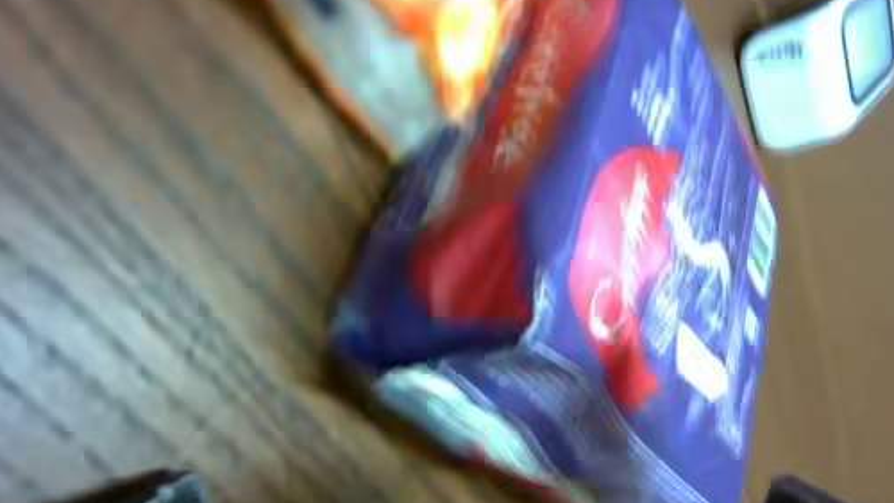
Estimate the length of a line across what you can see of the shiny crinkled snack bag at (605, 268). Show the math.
Physical size ≈ 12.1 cm
Edges: (507, 471), (708, 58)
Size in the image = √((708 - 507)² + (471 - 58)²) = 459 px
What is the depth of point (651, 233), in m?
0.13
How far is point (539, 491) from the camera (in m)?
0.16
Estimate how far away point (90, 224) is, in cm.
9.1
